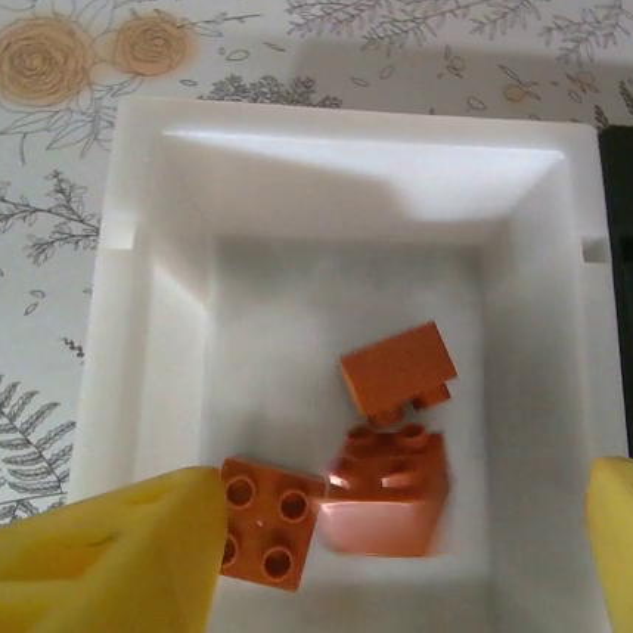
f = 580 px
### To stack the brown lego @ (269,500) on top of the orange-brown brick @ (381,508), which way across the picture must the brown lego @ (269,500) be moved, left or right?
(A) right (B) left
(A)

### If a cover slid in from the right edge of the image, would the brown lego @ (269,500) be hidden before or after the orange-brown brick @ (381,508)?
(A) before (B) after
(B)

